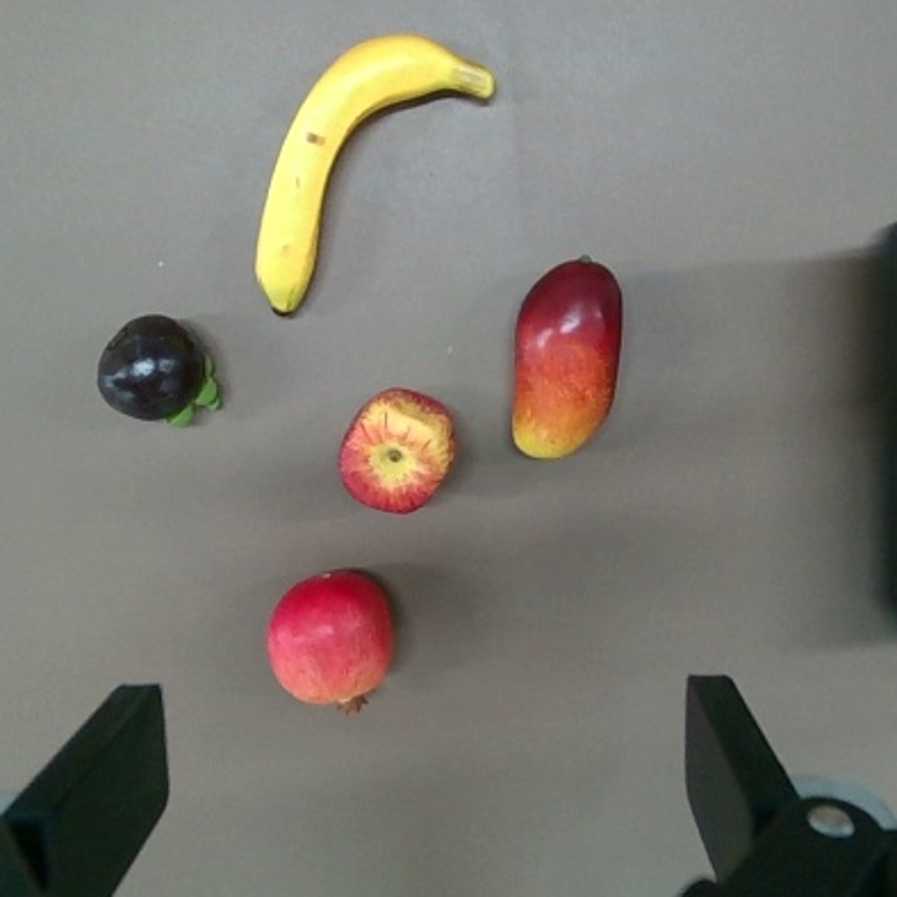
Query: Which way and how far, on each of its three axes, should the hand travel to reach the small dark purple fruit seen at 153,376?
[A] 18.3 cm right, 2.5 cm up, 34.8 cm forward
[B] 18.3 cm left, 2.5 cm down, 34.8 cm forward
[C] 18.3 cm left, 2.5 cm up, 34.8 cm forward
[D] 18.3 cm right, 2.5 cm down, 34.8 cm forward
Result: [C] 18.3 cm left, 2.5 cm up, 34.8 cm forward
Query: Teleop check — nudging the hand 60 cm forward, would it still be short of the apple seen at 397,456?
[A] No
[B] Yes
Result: [A] No
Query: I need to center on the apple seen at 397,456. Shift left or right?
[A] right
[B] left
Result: [B] left
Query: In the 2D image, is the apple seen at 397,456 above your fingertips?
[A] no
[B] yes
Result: [B] yes
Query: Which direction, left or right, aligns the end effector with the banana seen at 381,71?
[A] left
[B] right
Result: [A] left
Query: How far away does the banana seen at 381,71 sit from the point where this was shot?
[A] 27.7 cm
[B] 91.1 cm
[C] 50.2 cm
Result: [C] 50.2 cm
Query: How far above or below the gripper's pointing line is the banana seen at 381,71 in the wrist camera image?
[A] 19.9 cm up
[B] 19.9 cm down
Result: [A] 19.9 cm up
